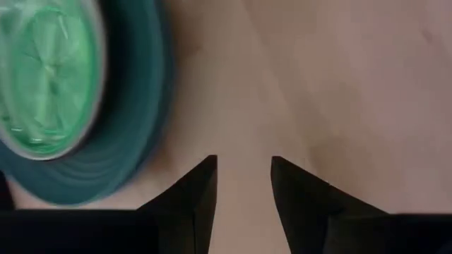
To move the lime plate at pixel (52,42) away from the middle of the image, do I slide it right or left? left
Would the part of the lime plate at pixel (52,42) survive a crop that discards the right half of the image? yes
